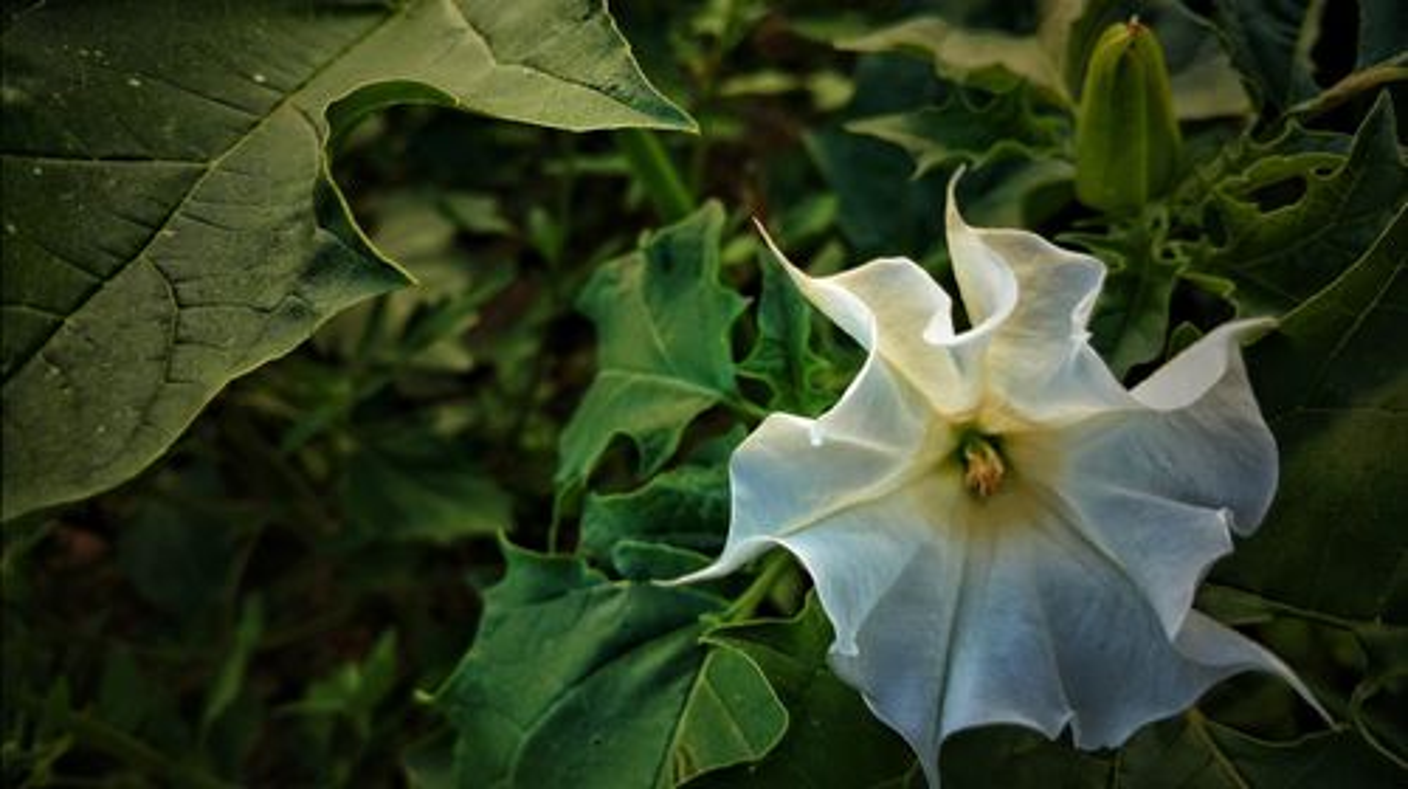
I need the width of the green seed pod.

0.016 m.

What would a ruler say the green seed pod is, lengthwise?

0.030 m.

How far from the camera would you say the green seed pod is?

0.390 m.

